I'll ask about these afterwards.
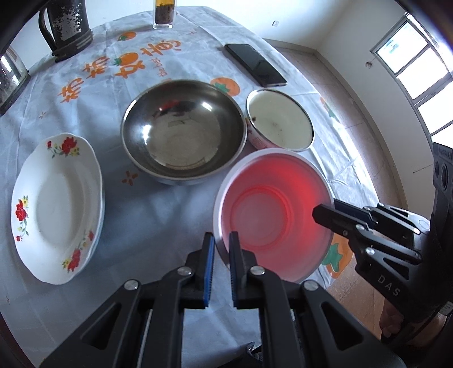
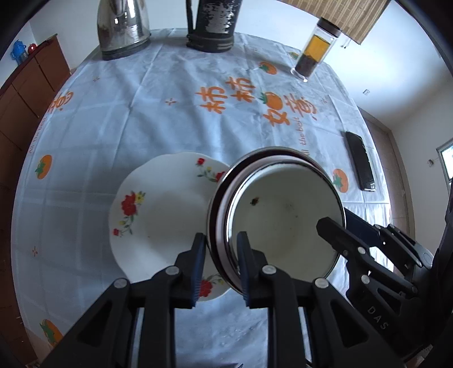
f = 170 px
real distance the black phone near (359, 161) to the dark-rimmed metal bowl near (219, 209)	41.2 centimeters
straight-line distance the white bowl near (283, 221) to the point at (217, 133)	18.1 centimeters
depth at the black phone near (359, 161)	32.1 centimeters
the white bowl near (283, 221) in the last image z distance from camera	16.2 centimeters
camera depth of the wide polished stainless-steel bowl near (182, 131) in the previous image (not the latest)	19.7 centimeters
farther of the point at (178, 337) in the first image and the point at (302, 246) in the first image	The point at (302, 246) in the first image
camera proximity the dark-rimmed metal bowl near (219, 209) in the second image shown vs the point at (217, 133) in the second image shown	The dark-rimmed metal bowl near (219, 209) in the second image shown
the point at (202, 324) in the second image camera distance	18.7 centimeters
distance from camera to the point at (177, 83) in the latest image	29.6 centimeters
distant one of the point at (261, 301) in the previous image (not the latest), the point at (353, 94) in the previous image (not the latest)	The point at (353, 94) in the previous image (not the latest)
